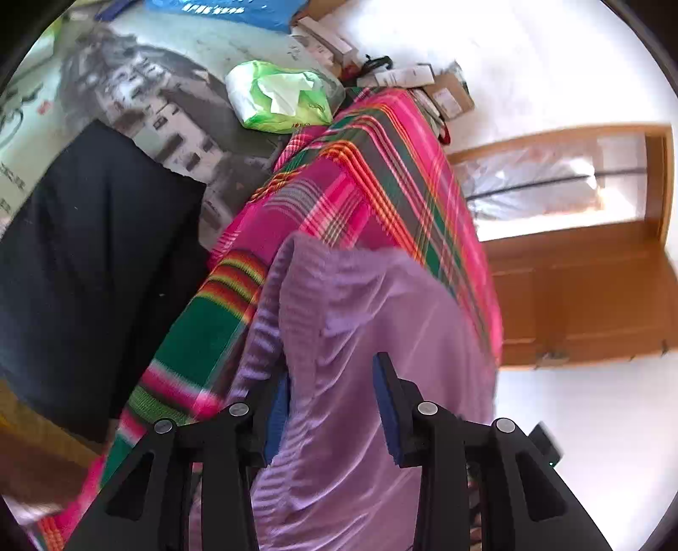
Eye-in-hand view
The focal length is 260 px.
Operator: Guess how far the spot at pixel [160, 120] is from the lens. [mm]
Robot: The spot at pixel [160, 120] sits about 176 millimetres away.
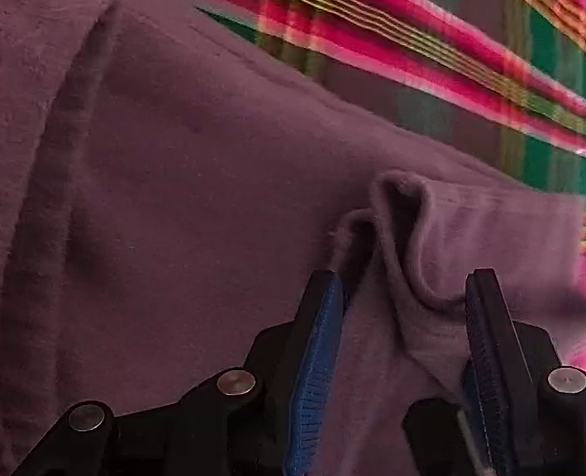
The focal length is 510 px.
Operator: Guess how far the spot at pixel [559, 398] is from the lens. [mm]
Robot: The spot at pixel [559, 398] sits about 72 millimetres away.
